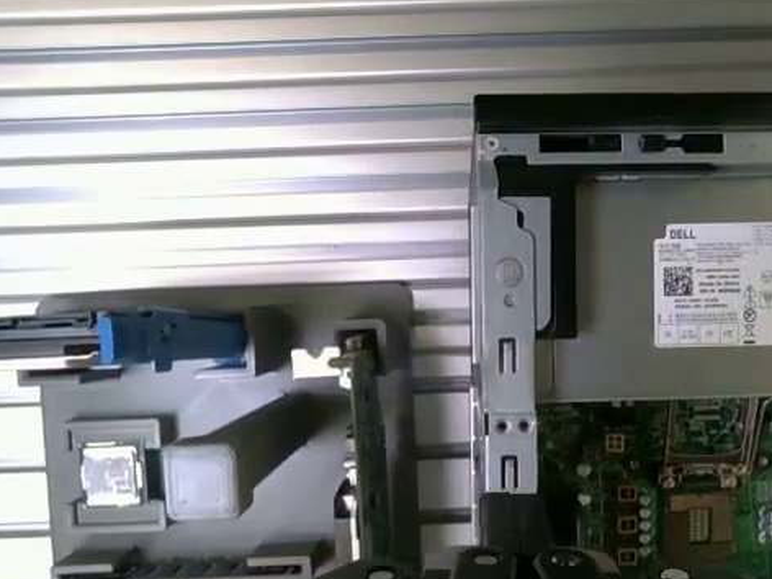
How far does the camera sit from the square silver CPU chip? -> Roughly 36 cm.
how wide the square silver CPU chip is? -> Roughly 3 cm.
